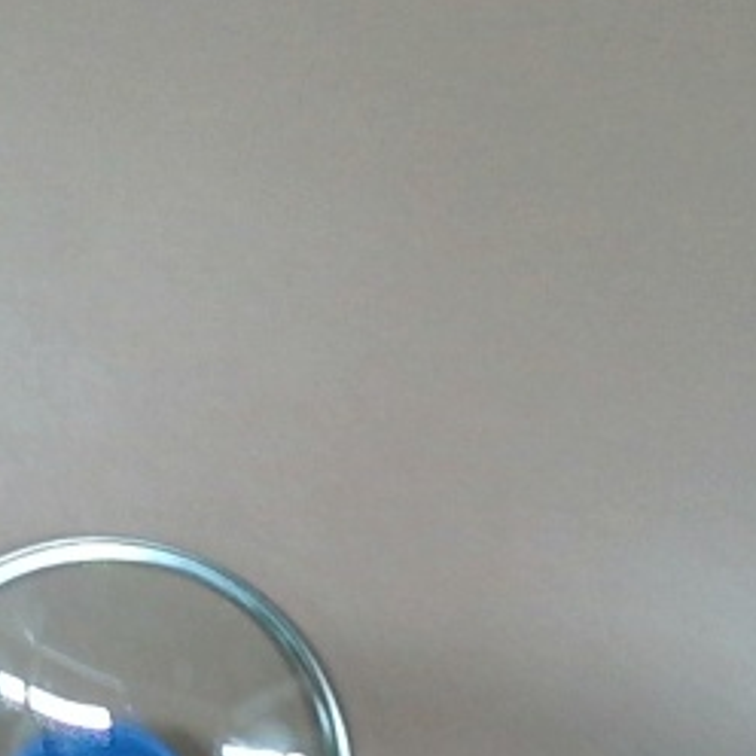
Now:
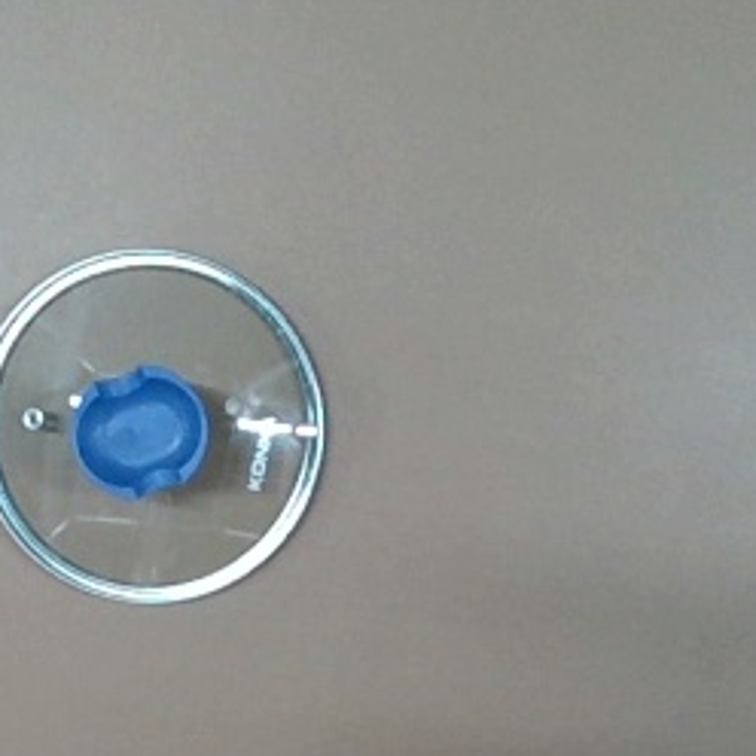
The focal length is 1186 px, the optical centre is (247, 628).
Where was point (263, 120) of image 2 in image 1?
[323, 393]
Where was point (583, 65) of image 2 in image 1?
[750, 390]
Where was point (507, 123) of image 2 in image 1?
[643, 447]
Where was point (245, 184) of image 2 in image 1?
[287, 472]
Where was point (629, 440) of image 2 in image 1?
out of view
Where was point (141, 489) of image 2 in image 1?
out of view
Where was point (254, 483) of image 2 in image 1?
out of view
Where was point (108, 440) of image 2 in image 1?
out of view
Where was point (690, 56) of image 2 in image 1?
out of view
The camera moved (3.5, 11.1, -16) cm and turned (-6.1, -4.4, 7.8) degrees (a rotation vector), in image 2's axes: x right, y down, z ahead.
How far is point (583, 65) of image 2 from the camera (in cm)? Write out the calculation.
Match in image 1: (750, 390)
Lens distortion: small
Corrected for the turn = (750, 390) rotated by (6.1, 4.4, -7.8) degrees = (830, 166)
Disparity in x = 830 - 583 = 247 px
Pixels from centre = 830 - 247 = 583 px
Depth = (focal length * move right - pixels from centre * move ahead) / disparity = (1186 * 3.5 - 583 * (-16)) / 247 = (4151 - (-9328)) / 247 = 13479 / 247 = 54.6 cm
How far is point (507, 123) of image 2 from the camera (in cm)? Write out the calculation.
Match in image 1: (643, 447)
Lens distortion: small
Corrected for the turn = (643, 447) rotated by (6.1, 4.4, -7.8) degrees = (719, 246)
Disparity in x = 719 - 507 = 212 px
Pixels from centre = 719 - 247 = 472 px
Depth = (focal length * move right - pixels from centre * move ahead) / disparity = (1186 * 3.5 - 472 * (-16)) / 212 = (4151 - (-7552)) / 212 = 11703 / 212 = 55.2 cm
